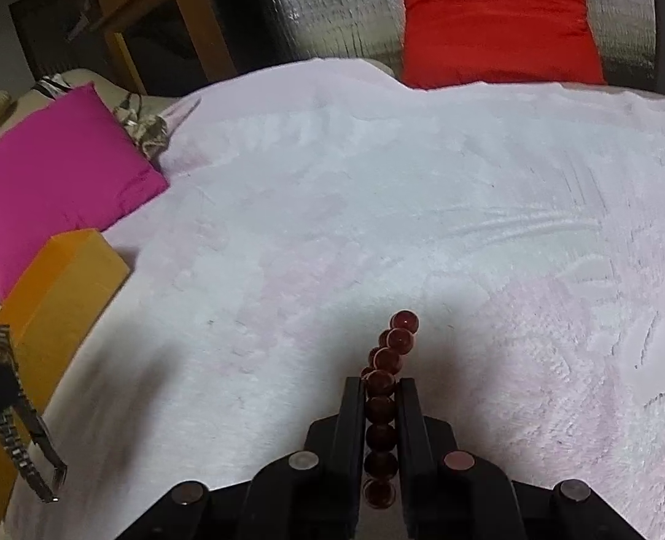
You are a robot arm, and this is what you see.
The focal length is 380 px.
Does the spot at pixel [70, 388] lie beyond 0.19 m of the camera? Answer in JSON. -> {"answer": true}
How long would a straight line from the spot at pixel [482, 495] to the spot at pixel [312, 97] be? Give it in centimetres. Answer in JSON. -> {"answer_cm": 56.9}
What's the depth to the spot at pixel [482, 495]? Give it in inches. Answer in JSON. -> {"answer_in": 2.5}
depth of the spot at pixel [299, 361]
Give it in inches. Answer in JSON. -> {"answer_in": 8.4}
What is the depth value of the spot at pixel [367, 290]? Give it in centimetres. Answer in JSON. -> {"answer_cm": 23.4}
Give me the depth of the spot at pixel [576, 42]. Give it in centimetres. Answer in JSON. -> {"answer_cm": 50.0}
